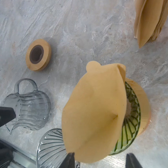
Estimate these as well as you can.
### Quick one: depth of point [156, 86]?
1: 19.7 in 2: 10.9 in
2

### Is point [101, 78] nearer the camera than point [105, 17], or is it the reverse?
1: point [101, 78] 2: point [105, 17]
1

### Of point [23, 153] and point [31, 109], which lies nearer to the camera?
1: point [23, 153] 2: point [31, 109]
2

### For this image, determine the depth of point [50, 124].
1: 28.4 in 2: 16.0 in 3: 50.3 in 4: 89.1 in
2

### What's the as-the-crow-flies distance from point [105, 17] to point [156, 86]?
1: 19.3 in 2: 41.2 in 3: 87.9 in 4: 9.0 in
4

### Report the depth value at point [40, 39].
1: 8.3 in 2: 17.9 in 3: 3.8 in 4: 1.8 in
2

